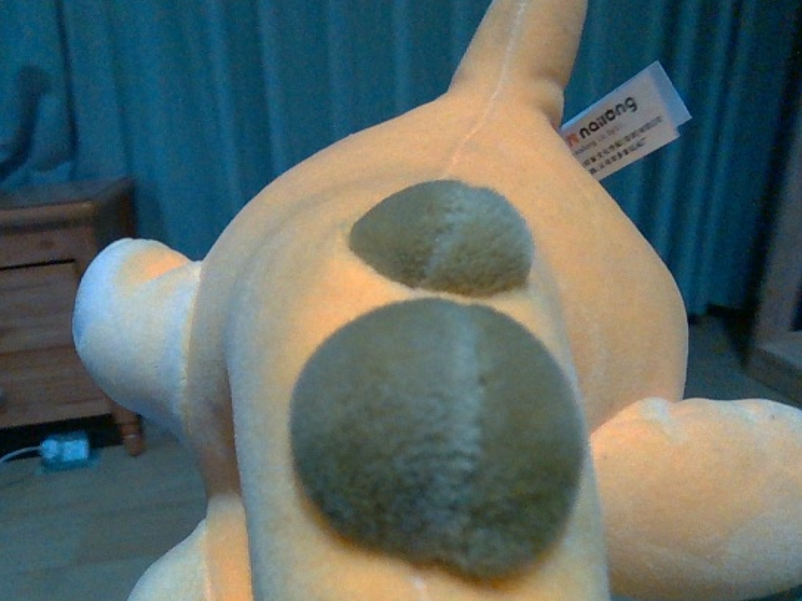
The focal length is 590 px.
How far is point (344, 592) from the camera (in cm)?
5.4
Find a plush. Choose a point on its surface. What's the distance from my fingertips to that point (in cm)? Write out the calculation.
Where the fingertips would meet: pixel (375, 491), depth ≈ 10.0 cm
Plush: pixel (415, 366), depth ≈ 5.6 cm
Forward = object depth − fingertip depth = 5.6 − 10.0 = -4.4 cm
Right of the fingertips ≈ 0.0 cm
Down from the fingertips ≈ -2.2 cm
Straight-line distance = √(forward² + right² + down²) = √((-4.4)² + 0.0² + (-2.2)²) = 4.9 cm
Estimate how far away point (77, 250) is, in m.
0.970
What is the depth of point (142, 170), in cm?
131.4
